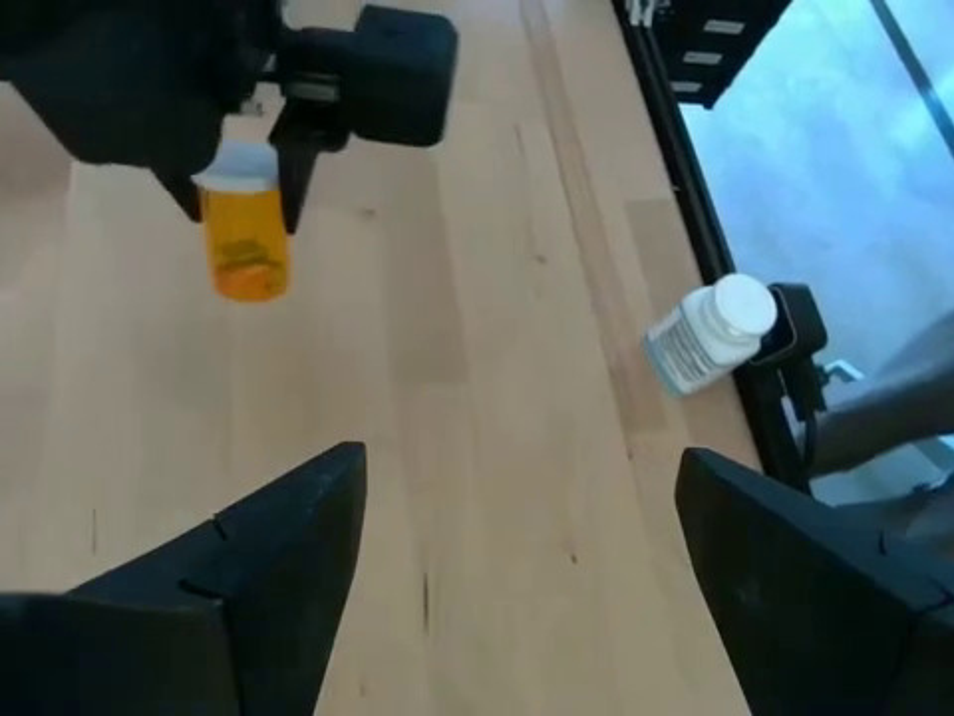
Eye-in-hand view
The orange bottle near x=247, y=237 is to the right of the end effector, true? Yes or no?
No.
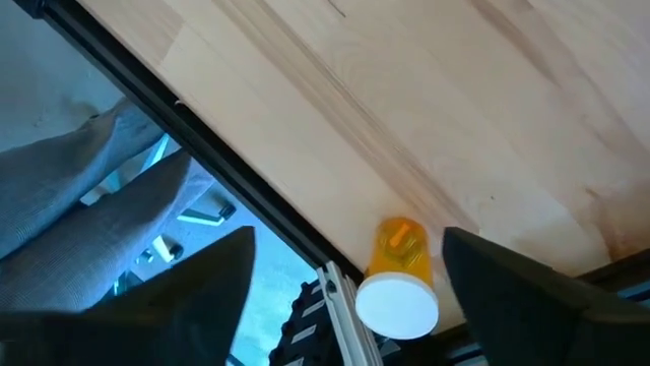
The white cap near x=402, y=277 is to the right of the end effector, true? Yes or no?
Yes.
